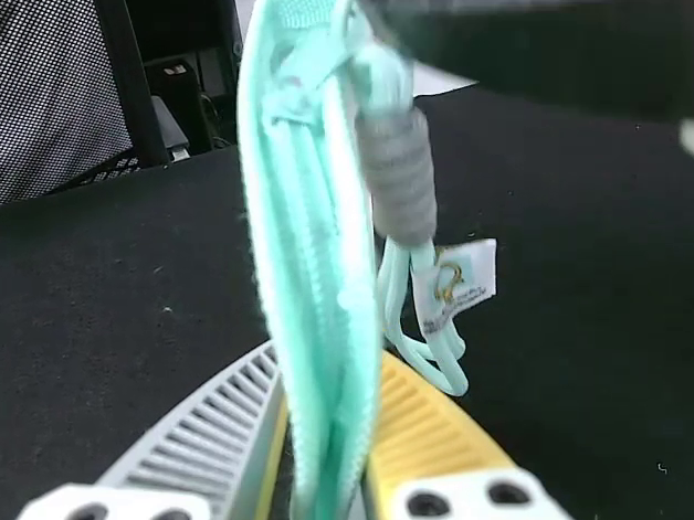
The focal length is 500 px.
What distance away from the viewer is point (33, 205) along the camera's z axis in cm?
38.8

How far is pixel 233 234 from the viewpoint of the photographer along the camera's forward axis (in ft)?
1.175

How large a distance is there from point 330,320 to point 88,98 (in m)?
0.683

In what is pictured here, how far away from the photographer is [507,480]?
0.242ft

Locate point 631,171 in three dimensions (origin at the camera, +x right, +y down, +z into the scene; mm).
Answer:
(216, -67, 388)

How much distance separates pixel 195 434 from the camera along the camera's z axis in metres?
0.088

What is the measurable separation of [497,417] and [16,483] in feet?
0.794

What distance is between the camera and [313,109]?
9.7 cm

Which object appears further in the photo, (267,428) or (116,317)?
(116,317)

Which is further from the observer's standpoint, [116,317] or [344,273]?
[116,317]

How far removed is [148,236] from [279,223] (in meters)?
0.299

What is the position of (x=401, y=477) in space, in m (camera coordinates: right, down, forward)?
(0.008, 0.034, 0.078)

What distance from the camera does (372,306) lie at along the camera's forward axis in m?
0.089

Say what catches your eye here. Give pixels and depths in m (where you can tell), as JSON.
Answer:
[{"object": "grey bead", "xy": [399, 178]}, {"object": "pouch", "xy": [315, 328], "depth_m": 0.090}]

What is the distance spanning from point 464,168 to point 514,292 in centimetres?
12.6

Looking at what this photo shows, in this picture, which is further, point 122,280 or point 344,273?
point 122,280

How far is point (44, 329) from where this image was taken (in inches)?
12.00

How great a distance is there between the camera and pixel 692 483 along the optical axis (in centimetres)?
23.8
